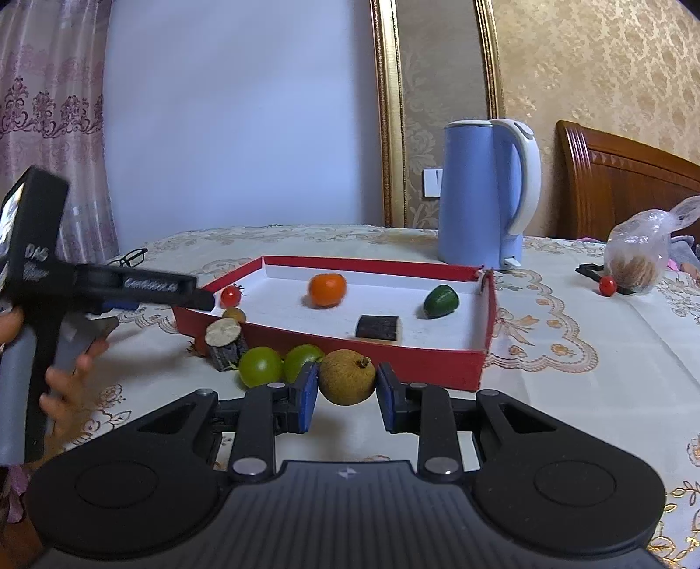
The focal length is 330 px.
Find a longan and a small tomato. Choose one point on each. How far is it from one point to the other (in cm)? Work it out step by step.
Longan: at (347, 377), depth: about 13.1 cm
Small tomato: at (607, 286), depth: about 34.7 cm
Gap across the image: about 36.3 cm
Depth gap = 34.7 - 13.1 = 21.6 cm
Straight-line distance = sqrt(gap across the image^2 + depth gap^2) = sqrt(36.3^2 + 21.6^2) = 42.2 cm
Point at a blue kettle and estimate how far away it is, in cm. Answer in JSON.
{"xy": [486, 197], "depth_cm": 43.8}
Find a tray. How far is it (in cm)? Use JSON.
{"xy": [429, 363], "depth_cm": 22.5}
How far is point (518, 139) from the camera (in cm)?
36.2
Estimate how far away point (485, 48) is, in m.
0.77
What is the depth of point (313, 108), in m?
1.01
